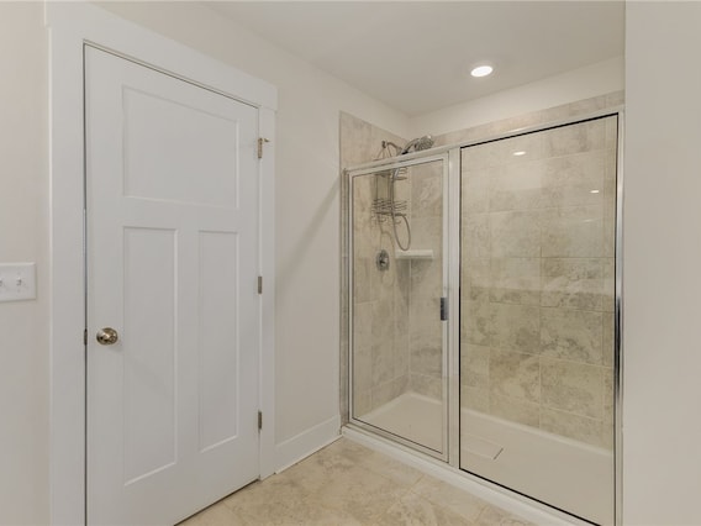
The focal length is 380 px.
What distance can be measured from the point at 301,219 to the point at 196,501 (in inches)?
59.0

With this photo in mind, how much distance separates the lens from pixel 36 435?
4.26ft

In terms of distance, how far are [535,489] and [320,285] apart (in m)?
1.53

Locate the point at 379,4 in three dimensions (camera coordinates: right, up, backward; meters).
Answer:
(0.13, 1.21, -1.77)

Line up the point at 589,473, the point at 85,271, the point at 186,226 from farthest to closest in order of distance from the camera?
the point at 589,473 → the point at 186,226 → the point at 85,271

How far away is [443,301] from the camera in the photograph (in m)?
2.21

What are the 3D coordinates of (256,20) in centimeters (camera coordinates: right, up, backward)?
(-47, 120, -184)

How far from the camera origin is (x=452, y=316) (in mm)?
2183

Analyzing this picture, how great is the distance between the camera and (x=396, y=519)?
170cm

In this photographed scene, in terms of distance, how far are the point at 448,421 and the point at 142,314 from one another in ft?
5.59

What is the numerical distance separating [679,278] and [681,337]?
0.22ft

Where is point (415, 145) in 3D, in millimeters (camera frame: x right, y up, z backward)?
(480, 878, -2813)

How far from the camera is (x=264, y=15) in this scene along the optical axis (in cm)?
181

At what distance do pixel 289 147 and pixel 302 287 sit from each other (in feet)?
2.63

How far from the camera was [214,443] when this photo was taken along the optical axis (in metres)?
1.78

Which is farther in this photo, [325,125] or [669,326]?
[325,125]

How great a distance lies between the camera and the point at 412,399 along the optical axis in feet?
8.36

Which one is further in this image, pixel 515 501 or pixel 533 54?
pixel 533 54

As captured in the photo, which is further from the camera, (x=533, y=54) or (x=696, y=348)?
(x=533, y=54)

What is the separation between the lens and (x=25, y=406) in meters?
1.27

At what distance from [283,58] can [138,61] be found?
820mm

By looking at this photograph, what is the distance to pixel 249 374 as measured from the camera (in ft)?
6.29

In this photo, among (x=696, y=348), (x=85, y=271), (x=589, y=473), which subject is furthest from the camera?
(x=589, y=473)
